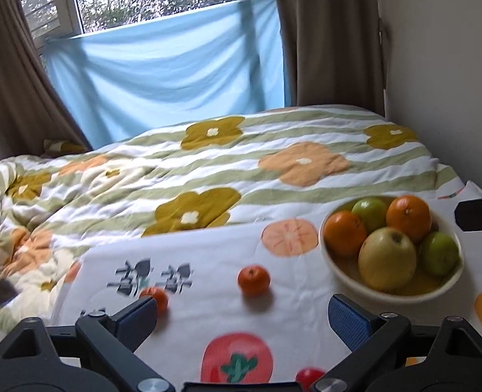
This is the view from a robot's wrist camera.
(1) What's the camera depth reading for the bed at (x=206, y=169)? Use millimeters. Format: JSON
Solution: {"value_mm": 1036}
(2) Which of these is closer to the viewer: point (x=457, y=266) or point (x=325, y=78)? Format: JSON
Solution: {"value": "point (x=457, y=266)"}
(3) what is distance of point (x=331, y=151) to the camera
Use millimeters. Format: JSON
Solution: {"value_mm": 1026}
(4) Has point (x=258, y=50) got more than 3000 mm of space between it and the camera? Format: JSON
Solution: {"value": false}
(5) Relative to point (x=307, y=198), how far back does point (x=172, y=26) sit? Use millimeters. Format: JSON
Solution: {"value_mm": 582}
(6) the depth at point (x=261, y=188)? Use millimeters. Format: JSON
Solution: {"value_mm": 873}
